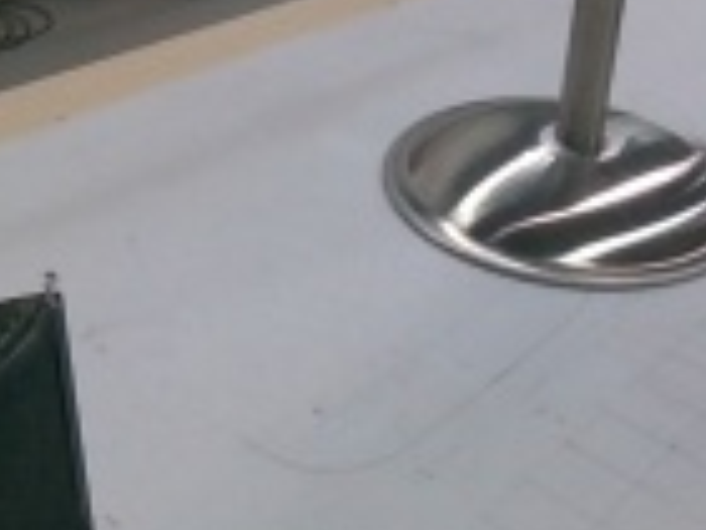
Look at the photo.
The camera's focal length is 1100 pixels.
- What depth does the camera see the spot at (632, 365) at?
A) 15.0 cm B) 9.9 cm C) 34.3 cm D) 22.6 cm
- C) 34.3 cm
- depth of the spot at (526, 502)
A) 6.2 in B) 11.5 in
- B) 11.5 in
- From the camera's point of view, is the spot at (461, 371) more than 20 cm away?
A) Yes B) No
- A) Yes
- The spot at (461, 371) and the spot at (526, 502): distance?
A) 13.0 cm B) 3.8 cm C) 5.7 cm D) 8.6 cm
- C) 5.7 cm
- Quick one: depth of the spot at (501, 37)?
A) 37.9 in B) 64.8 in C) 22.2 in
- C) 22.2 in
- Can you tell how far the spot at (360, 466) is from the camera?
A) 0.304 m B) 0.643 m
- A) 0.304 m
